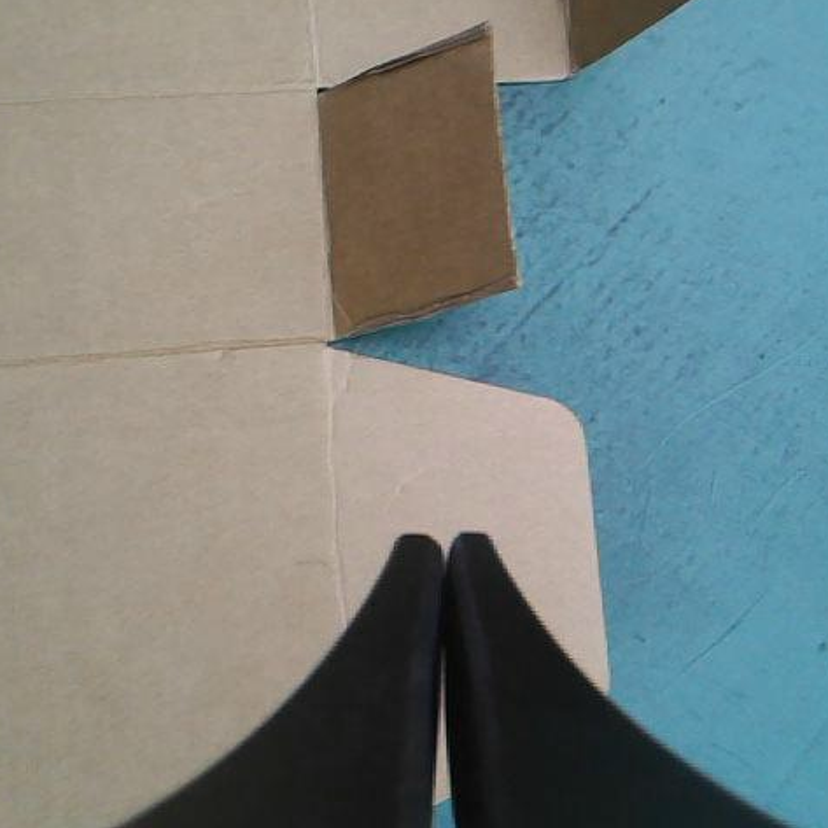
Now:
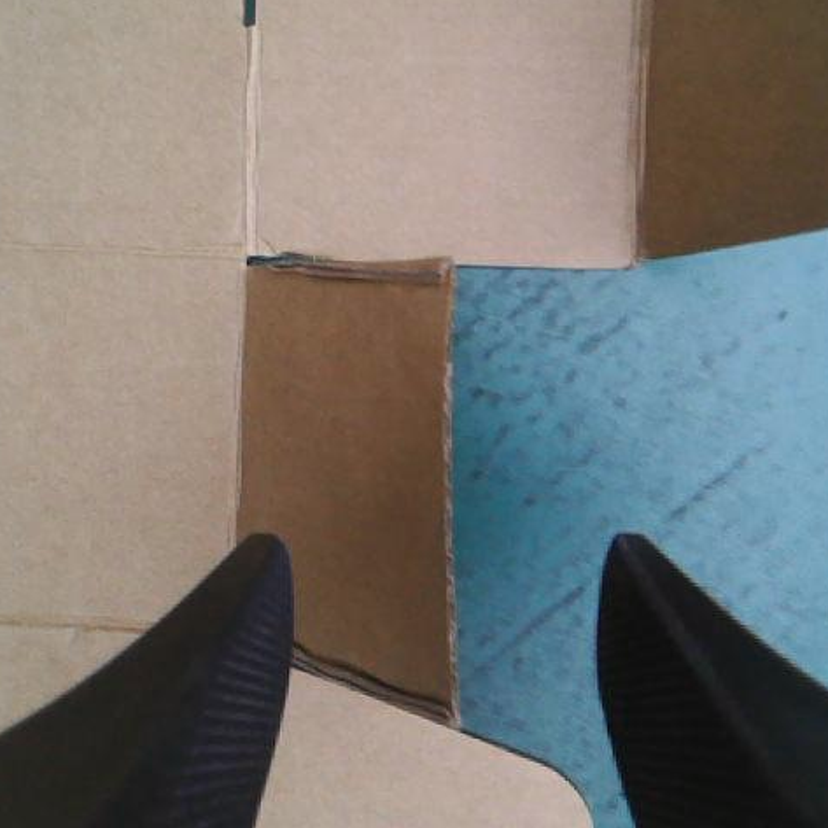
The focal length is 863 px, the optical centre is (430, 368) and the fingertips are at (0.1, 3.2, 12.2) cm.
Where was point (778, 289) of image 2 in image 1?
[658, 85]
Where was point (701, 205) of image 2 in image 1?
[610, 19]
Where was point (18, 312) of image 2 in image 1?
[156, 139]
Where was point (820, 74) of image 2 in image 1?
out of view
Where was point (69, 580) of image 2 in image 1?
[213, 317]
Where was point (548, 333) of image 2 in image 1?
[520, 125]
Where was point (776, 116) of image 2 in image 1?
out of view
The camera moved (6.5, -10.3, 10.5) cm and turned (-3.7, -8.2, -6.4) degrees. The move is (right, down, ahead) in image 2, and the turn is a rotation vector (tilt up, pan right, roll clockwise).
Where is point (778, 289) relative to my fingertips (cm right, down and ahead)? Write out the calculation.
Same point in image 1: (658, 85)
Lens distortion: small
With the camera's turn undone = (658, 85) rotated by (3.7, 8.2, 6.4) degrees = (840, 42)
Parallax in y = 42 - 289 = -247 px
Pixels from centre = 42 - 368 = -326 px
Depth = (focal length × move down - pixels from centre × move ahead) / parallax = (863 × (-10.3) - (-326) × 10.5) / (-247) = (-8888.9 - (-3423)) / (-247) = -5465.9 / (-247) = 22.1 cm
Right of the camera = (x - centre x) × depth / focal length = (778 - 430) × 22.1 / 863 = 8.9 cm
Down from the camera = (y - centre y) × depth / focal length = (289 - 368) × 22.1 / 863 = -2.0 cm
From the fingertips = (right, down, depth) - fingertips = (8.9, -2.0, 22.1) - (0.1, 3.2, 12.2) = (8.8, -5.2, 9.9) cm
If I closed now, would that point be between the fingertips? no
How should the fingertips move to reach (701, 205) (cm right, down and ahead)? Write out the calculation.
Same point in image 1: (610, 19)
Lens distortion: small
With the camera's turn undone = (610, 19) rotated by (3.7, 8.2, 6.4) degrees = (796, -34)
Parallax in y = -34 - 205 = -239 px
Pixels from centre = -34 - 368 = -402 px
Depth = (focal length × move down - pixels from centre × move ahead) / parallax = (863 × (-10.3) - (-402) × 10.5) / (-239) = (-8888.9 - (-4221)) / (-239) = -4667.9 / (-239) = 19.5 cm
Right of the camera = (x - centre x) × depth / focal length = (701 - 430) × 19.5 / 863 = 6.1 cm
Down from the camera = (y - centre y) × depth / focal length = (205 - 368) × 19.5 / 863 = -3.7 cm
From the fingertips = (right, down, depth) - fingertips = (6.1, -3.7, 19.5) - (0.1, 3.2, 12.2) = (6.0, -6.9, 7.3) cm
If I closed now, would that point be between the fingertips? no
